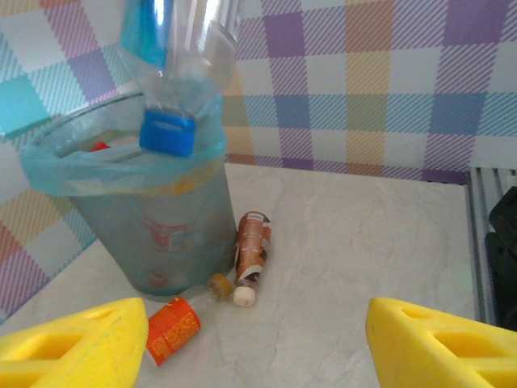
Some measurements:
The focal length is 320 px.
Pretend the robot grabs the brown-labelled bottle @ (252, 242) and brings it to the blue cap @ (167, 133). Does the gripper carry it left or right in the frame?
left
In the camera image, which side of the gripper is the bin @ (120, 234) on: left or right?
left
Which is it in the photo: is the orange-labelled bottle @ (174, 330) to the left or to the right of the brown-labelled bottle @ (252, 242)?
left
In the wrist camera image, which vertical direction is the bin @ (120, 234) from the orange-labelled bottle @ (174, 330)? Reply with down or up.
up
